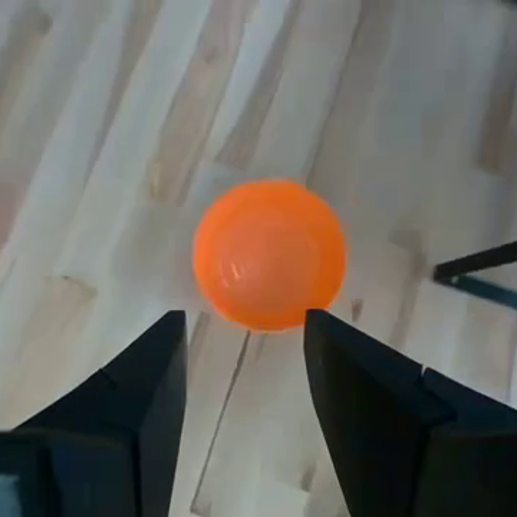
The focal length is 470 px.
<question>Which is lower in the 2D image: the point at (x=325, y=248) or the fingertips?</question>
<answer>In the 2D image, the fingertips appear lower than the point at (x=325, y=248).</answer>
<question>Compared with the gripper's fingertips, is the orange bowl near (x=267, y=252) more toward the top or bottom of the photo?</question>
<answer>The orange bowl near (x=267, y=252) is closer to the top edge than the gripper's fingertips.</answer>
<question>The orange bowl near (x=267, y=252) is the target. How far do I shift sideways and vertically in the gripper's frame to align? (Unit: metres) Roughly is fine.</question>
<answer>It's 0.04 metres to the right and 0.08 metres down.</answer>
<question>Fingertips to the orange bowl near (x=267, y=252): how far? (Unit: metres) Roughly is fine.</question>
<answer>Estimated at 0.30 metres.</answer>
